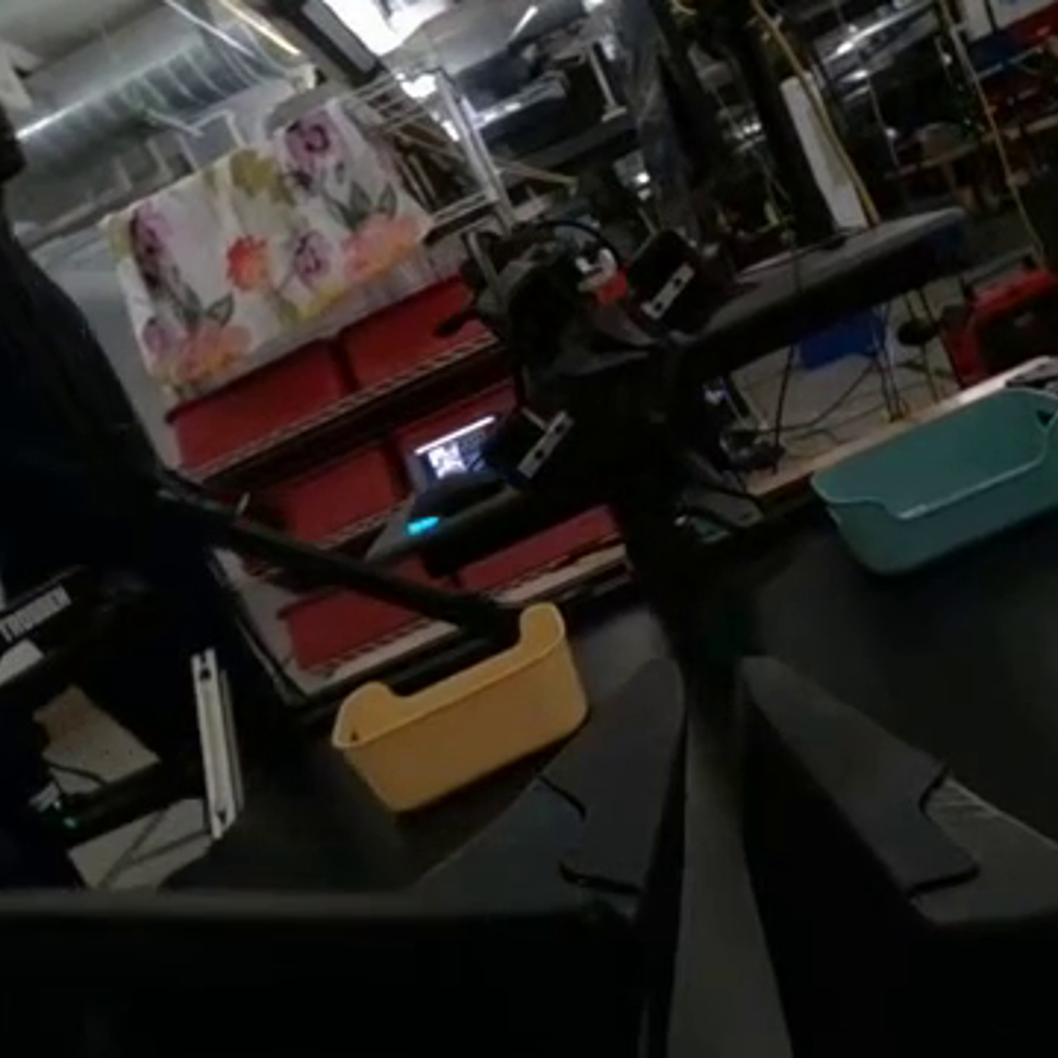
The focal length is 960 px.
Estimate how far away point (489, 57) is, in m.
4.748
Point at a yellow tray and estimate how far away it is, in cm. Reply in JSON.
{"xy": [462, 706], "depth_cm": 56.3}
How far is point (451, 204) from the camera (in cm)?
275.6
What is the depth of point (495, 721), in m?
0.571
